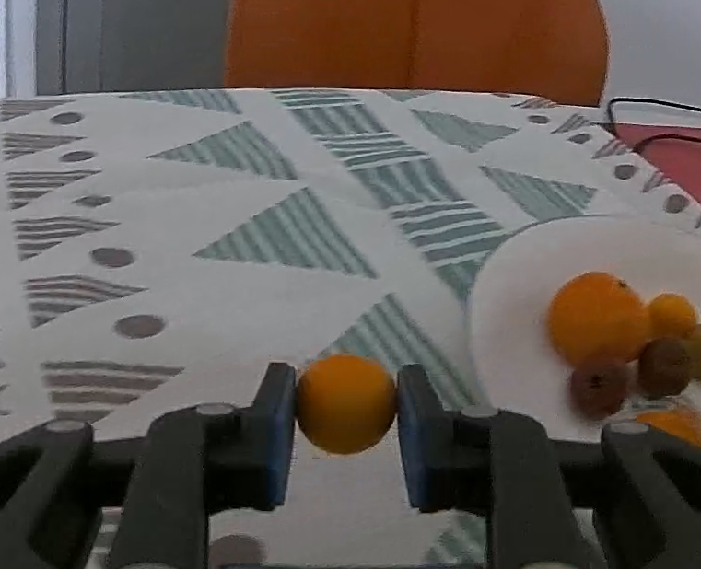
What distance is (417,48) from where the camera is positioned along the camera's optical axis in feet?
2.468

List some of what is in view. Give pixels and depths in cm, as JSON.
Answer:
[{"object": "patterned tablecloth", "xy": [6, 249], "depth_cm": 27.2}, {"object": "white plate", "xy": [508, 285], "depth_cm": 26.8}]

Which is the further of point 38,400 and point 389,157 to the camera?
point 389,157

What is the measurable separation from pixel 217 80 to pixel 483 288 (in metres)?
1.559

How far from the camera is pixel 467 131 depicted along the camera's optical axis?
45.5cm

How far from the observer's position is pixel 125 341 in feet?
0.797

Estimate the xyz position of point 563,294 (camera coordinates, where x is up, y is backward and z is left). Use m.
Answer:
(-0.005, -0.276, -0.088)

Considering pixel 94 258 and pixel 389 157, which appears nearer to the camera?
pixel 94 258

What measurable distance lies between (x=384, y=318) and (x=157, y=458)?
0.203 meters

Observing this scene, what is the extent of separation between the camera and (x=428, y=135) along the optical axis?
440 mm

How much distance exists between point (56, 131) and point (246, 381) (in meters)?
0.213

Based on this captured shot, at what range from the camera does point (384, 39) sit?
2.344 ft

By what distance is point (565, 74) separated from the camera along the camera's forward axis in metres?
0.765

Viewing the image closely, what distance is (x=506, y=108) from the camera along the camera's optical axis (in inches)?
20.15

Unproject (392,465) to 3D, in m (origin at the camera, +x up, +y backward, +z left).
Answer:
(-0.062, -0.229, -0.014)

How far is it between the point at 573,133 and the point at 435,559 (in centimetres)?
37.0

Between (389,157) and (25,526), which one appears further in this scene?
(389,157)

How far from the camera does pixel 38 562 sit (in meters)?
0.061
